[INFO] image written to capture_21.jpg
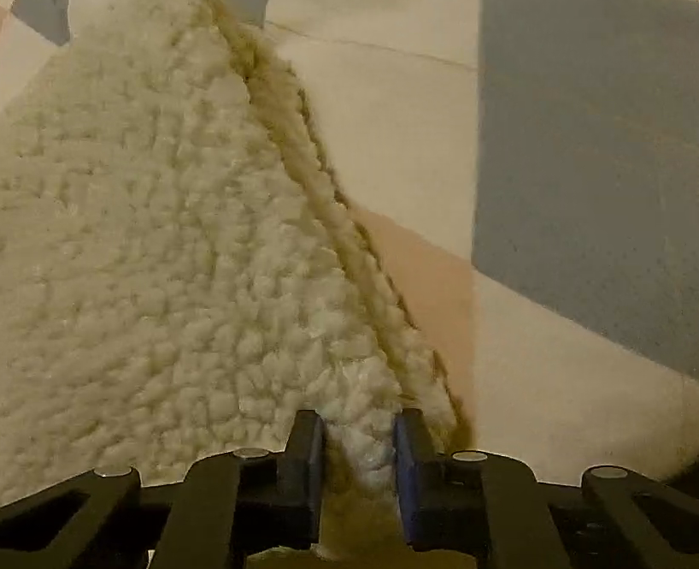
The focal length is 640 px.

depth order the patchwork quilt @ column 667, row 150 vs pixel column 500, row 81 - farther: Pixel column 500, row 81
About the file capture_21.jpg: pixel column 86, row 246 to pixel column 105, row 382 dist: 5 cm
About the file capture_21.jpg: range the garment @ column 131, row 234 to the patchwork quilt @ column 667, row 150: 17 cm
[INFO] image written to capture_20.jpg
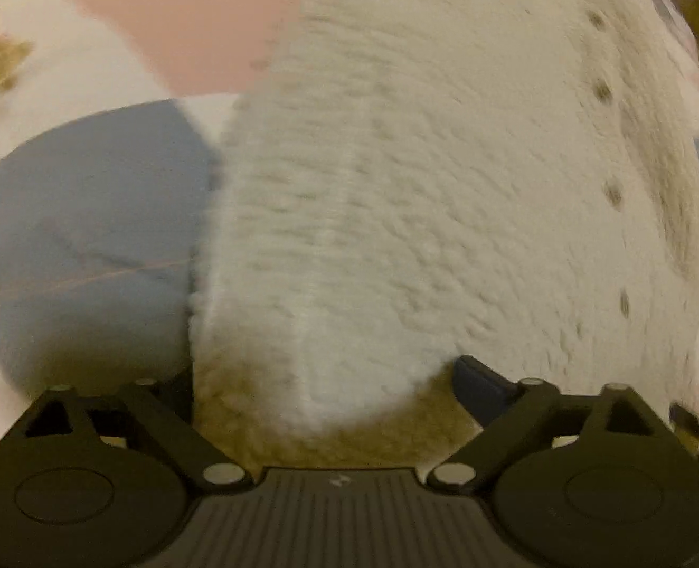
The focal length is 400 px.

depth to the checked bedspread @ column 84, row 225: 11 cm
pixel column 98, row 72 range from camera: 11 cm
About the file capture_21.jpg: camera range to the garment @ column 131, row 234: 20 cm
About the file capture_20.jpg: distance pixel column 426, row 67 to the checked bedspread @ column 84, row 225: 16 cm
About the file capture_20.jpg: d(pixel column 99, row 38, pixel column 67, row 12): 3 cm
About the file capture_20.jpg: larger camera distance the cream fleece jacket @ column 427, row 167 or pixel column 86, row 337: The cream fleece jacket @ column 427, row 167
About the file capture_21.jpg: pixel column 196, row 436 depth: 17 cm
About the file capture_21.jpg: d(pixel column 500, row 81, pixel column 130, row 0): 15 cm
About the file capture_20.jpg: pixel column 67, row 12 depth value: 11 cm
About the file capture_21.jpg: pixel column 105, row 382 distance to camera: 19 cm
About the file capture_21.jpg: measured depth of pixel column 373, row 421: 14 cm
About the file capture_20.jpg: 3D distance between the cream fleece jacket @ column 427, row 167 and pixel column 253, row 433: 12 cm
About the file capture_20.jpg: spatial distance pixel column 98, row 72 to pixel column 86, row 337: 10 cm
